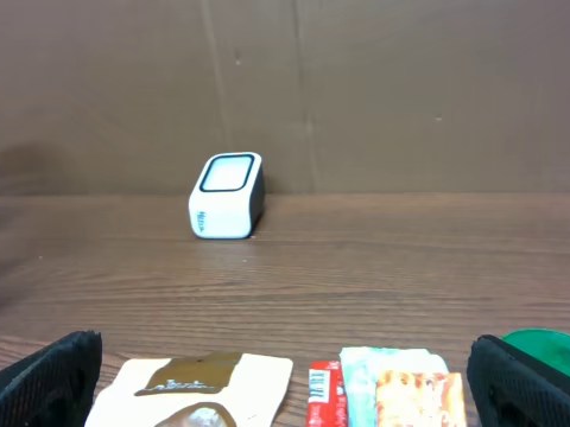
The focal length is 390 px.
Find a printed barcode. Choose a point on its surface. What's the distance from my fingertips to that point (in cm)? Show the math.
Where the fingertips would meet: pixel (285, 353), depth ~ 9.5 cm
Printed barcode: pixel (317, 375), depth ~ 30.5 cm
Ahead = object depth - fingertip depth = 30.5 - 9.5 = 21.0 cm
Right of the fingertips ~ 2.5 cm
Down from the fingertips ~ 9.5 cm
Distance = sqrt(ahead**2 + right**2 + down**2) = sqrt(21.0**2 + 2.5**2 + 9.5**2) = 23.2 cm
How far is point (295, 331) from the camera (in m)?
0.361
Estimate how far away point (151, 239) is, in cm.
57.4
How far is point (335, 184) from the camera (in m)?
0.636
